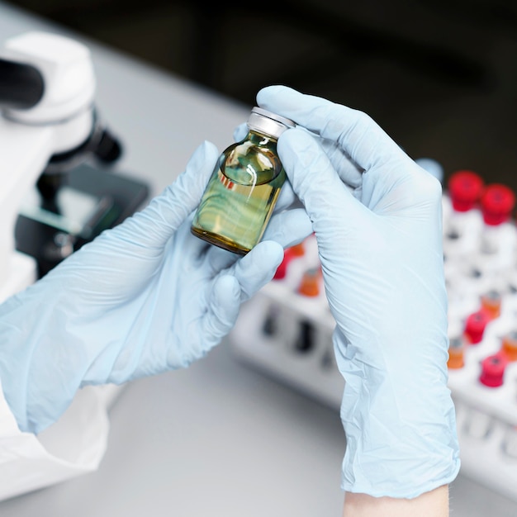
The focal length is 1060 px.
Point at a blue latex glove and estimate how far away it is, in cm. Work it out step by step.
Location: (376, 291)
Endpoints: (336, 106), (419, 493)
Size in pixels = sqrt((419 - 336)^2 + (493 - 106)^2) = 396 px
Actual size ≈ 17.7 cm
Depth = focal length * actual size / size in pixels = 1060 * 17.7 / 396 = 47.4 cm
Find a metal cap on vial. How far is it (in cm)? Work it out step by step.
Location: (268, 122)
Endpoints: (249, 117), (293, 126)
Size in pixels = sqrt((293 - 249)^2 + (126 - 117)^2) = 45 px
Actual size ≈ 2.0 cm
Depth = focal length * actual size / size in pixels = 1060 * 2.0 / 45 = 47.1 cm
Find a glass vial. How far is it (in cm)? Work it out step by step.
Location: (244, 187)
Endpoints: (219, 246), (273, 114)
Size in pixels = sqrt((273 - 219)^2 + (246 - 114)^2) = 143 px
Actual size ≈ 6.4 cm
Depth = focal length * actual size / size in pixels = 1060 * 6.4 / 143 = 47.4 cm
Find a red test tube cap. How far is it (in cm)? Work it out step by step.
Location: (497, 204)
Endpoints: (492, 225), (501, 185)
Size in pixels = sqrt((501 - 492)^2 + (225 - 185)^2) = 41 px
Actual size ≈ 2.3 cm
Depth = focal length * actual size / size in pixels = 1060 * 2.3 / 41 = 59.5 cm
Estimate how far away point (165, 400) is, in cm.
58.1
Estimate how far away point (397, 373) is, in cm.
46.8
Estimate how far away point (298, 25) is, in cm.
72.6
